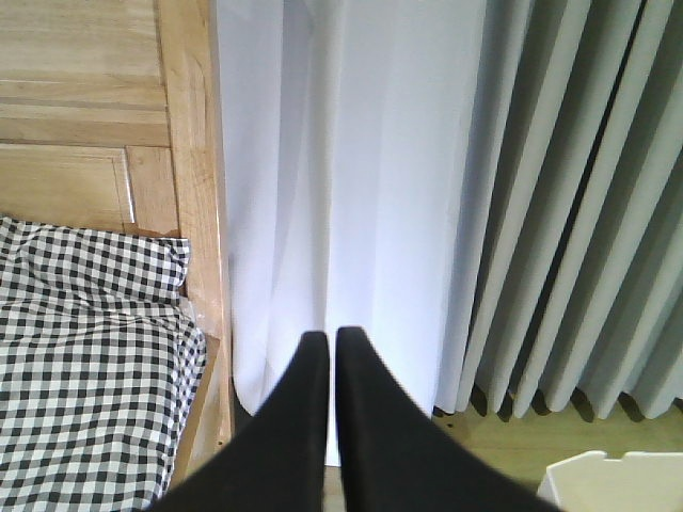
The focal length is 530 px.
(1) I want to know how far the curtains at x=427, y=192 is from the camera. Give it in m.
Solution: Roughly 0.893 m
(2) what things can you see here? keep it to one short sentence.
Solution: there's a bed with a wooden headboard and checkered bedding, a sheer white curtain, heavier grey curtains, a cream object on the floor and the dark gripper.
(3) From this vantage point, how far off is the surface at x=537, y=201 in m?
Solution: Roughly 1.057 m
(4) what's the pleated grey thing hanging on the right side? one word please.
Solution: curtain
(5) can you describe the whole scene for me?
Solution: it looks like a bedroom corner seen from a gripper camera, with the dark gripper poking up from the bottom middle. a wooden bed frame with black and white checkered fabric is on the left, and white and grey drapes hang down to the floor beside it. a cream-coloured object is partly visible in the bottom right corner.
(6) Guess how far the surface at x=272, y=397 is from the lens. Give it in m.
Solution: Roughly 0.089 m
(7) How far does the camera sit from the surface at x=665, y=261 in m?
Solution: Roughly 1.092 m
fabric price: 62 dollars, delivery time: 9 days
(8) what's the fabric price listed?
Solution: the fabric price is 62 dollars.
